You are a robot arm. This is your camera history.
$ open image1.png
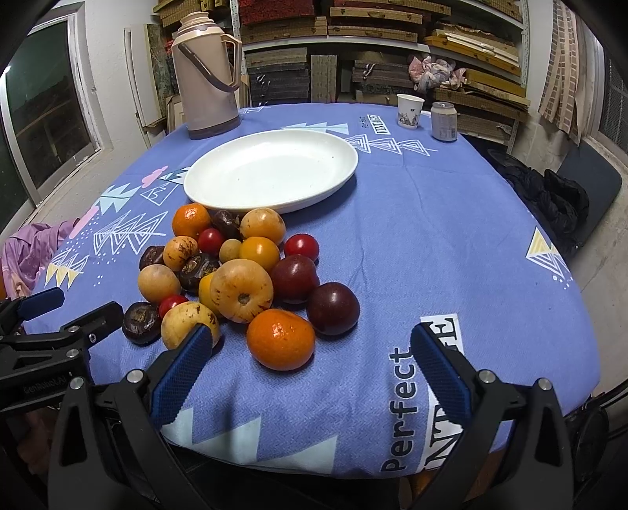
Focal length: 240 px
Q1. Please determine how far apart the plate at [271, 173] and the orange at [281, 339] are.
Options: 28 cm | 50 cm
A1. 28 cm

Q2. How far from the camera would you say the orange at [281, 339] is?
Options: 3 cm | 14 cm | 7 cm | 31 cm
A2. 14 cm

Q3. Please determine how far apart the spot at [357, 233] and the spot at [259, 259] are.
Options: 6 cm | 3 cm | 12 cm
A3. 12 cm

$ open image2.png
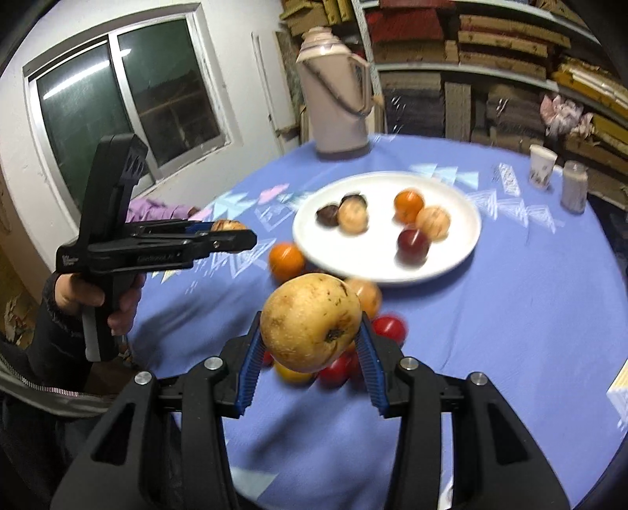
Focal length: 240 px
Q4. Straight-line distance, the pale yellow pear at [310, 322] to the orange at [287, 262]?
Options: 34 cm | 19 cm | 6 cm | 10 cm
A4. 19 cm

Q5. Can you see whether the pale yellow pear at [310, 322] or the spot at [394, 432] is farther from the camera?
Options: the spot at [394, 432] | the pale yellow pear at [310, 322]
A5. the spot at [394, 432]

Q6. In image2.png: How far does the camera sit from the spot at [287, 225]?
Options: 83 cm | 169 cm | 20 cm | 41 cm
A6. 41 cm

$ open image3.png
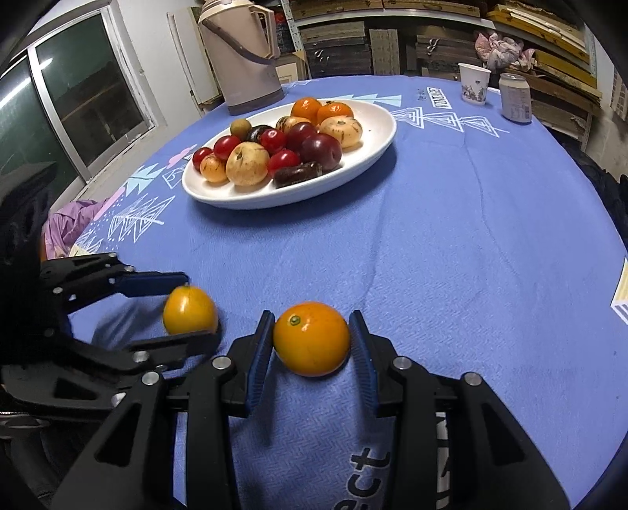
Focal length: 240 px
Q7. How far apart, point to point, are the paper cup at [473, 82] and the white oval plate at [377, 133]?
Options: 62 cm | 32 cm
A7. 32 cm

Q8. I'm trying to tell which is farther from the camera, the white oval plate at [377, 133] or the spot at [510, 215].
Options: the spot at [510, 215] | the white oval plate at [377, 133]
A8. the white oval plate at [377, 133]

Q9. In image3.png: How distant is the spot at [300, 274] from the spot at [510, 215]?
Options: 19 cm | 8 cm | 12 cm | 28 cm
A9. 19 cm

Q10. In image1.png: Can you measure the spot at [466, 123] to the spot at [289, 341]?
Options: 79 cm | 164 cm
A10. 164 cm

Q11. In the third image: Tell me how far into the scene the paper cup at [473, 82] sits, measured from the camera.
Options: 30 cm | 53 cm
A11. 30 cm

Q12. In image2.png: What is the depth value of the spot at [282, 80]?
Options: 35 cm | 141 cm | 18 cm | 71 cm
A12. 141 cm

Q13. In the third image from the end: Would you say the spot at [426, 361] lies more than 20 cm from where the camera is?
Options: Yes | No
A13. No

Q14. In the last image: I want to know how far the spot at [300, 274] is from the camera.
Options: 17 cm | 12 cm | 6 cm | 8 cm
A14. 17 cm

